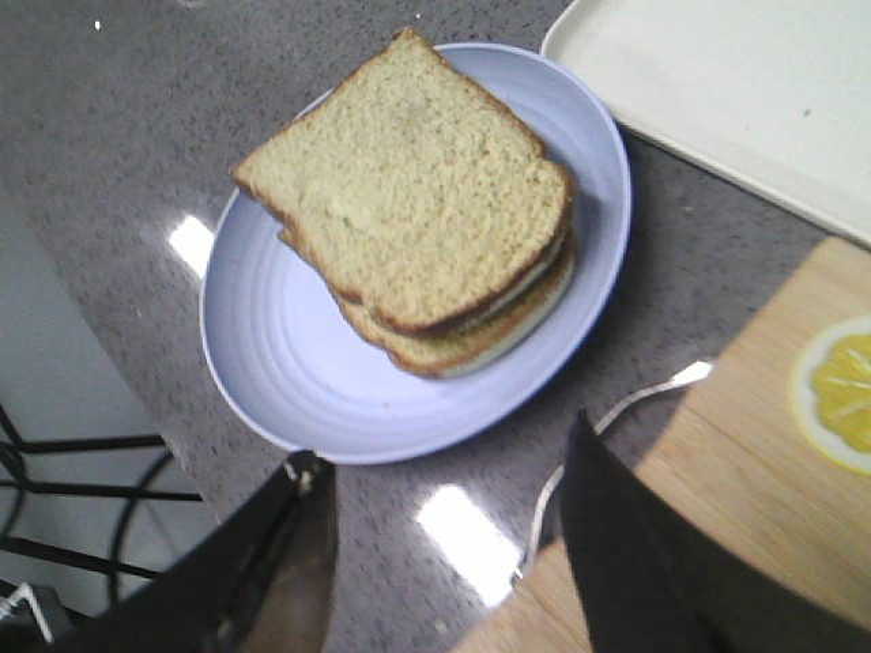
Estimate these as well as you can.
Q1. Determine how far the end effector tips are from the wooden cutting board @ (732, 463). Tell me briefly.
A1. Close to 6.1 inches.

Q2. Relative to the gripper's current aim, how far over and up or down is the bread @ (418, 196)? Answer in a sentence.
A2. Jog 0.4 inches left and 0.7 inches up.

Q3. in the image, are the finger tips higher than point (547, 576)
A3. Yes.

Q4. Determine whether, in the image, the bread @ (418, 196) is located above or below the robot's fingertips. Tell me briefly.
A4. In the image, the bread @ (418, 196) is above the robot's fingertips.

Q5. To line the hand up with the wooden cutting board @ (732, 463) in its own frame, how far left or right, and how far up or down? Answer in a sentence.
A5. It's 3.9 inches right and 2.4 inches down.

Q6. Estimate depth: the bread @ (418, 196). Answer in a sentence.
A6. It's 11.1 inches away.

